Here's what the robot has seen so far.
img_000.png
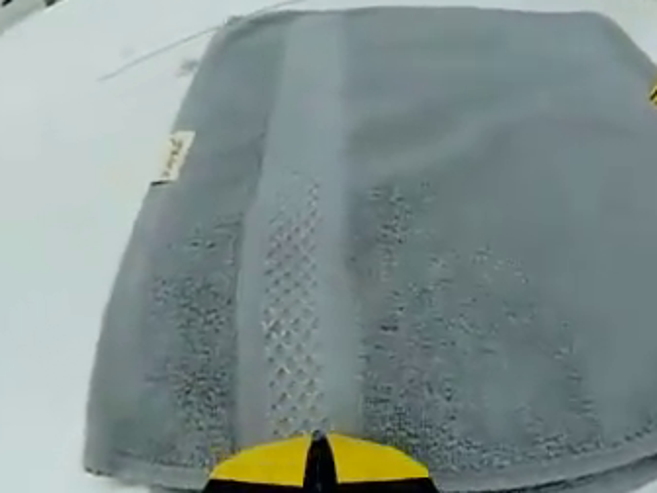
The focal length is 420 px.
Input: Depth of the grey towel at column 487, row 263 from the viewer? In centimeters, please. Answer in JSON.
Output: {"estimate_cm": 14.9}
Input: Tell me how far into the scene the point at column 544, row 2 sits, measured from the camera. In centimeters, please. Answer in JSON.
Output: {"estimate_cm": 34.8}
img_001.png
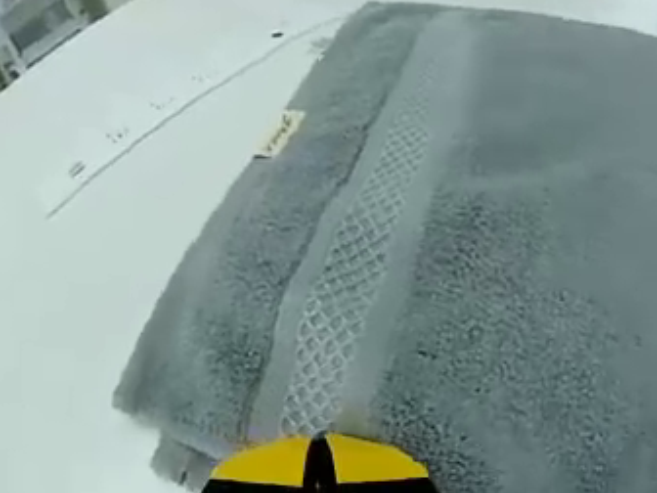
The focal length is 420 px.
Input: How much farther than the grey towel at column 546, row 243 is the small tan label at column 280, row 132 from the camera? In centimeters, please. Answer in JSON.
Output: {"estimate_cm": 9.0}
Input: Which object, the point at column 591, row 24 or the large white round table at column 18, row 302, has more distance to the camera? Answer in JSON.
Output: {"estimate": "point at column 591, row 24"}
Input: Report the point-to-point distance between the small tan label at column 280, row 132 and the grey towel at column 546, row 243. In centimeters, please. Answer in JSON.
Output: {"estimate_cm": 15.5}
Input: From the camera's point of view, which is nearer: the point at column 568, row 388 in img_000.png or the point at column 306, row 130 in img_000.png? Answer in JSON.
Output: {"estimate": "point at column 568, row 388 in img_000.png"}
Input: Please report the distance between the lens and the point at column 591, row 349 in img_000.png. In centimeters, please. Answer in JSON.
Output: {"estimate_cm": 12.3}
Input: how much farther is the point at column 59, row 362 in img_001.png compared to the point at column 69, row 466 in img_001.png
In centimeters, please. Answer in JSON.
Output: {"estimate_cm": 3.4}
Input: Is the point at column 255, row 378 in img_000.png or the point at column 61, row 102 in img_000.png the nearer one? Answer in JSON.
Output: {"estimate": "point at column 255, row 378 in img_000.png"}
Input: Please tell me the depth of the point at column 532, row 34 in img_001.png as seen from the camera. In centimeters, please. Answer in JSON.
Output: {"estimate_cm": 24.6}
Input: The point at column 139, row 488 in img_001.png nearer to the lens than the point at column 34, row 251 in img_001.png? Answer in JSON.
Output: {"estimate": true}
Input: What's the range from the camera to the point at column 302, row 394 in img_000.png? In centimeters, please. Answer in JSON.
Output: {"estimate_cm": 12.5}
